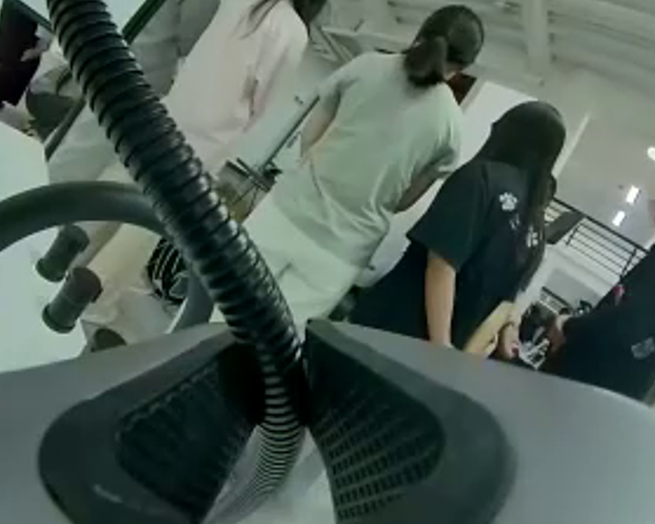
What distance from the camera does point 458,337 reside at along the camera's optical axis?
931 millimetres

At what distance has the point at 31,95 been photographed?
4.895ft

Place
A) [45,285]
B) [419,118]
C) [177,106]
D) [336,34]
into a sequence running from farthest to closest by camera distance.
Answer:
[336,34], [177,106], [419,118], [45,285]

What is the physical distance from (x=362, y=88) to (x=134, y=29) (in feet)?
1.974

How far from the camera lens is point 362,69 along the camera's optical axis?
32.17 inches

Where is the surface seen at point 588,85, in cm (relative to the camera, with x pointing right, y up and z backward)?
(198.4, 114.9, -212.2)

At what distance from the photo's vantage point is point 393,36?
10.054ft

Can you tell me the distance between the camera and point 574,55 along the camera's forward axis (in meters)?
2.042

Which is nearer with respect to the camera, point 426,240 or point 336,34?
point 426,240

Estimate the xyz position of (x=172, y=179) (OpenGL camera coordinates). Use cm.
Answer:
(-3.3, 1.7, -7.0)

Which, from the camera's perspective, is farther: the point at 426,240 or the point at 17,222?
the point at 426,240

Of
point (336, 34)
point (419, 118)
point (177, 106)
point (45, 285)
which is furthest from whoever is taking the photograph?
point (336, 34)

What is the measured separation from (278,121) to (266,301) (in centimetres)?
471.7

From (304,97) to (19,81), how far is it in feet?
11.495

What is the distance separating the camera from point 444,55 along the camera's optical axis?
2.481ft

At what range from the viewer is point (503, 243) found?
85.6 centimetres

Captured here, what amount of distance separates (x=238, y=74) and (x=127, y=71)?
1.006 metres

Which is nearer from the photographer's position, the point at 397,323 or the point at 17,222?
the point at 17,222

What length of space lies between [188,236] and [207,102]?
102.0cm

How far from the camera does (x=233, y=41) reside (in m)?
0.873

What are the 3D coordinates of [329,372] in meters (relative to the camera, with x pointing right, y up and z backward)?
(0.001, -0.031, -0.103)

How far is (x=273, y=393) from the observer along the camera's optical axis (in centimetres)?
10.8

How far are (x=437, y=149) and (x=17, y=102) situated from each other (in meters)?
2.223
